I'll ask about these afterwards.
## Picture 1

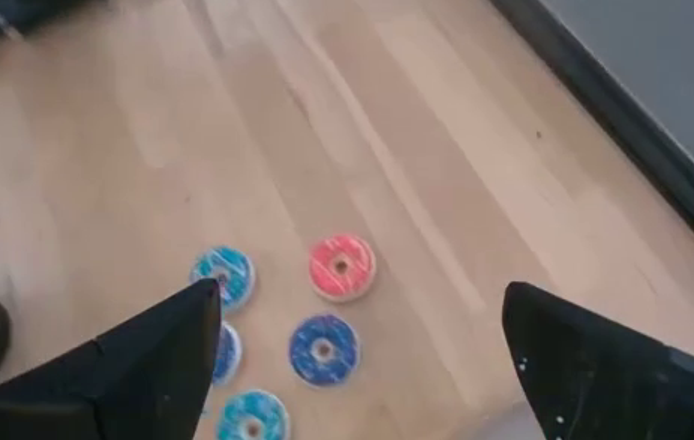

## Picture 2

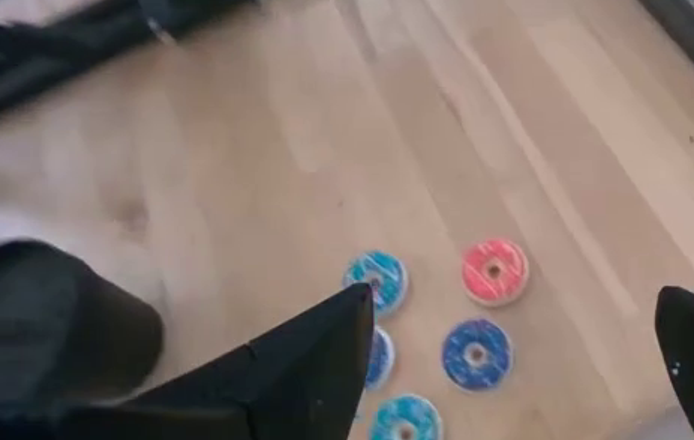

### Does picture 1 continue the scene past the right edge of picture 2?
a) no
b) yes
b

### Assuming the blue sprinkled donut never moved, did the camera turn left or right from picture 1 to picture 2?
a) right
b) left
b

